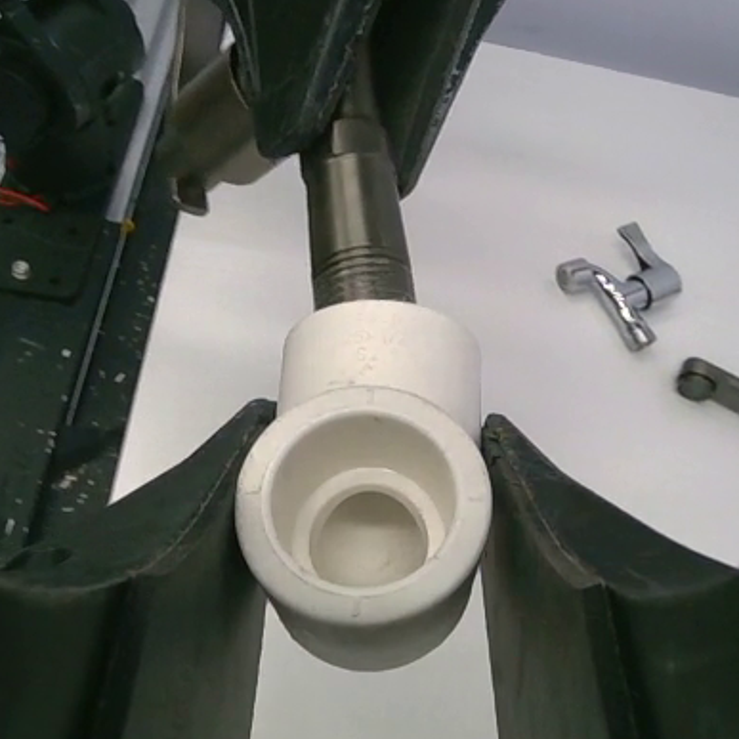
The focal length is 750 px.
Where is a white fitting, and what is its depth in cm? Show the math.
Position in the image: (363, 487)
Opposite edges: (363, 302), (363, 669)
Span in the image = 669 - 302 = 367 px
Actual span: about 5.6 cm
Distance = focal length * actual span / span in the image = 750 * 5.6 / 367 = 11.4 cm
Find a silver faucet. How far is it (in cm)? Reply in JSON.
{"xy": [623, 298], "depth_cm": 53.6}
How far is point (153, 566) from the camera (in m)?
0.072
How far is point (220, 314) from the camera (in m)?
0.481
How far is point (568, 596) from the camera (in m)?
0.075
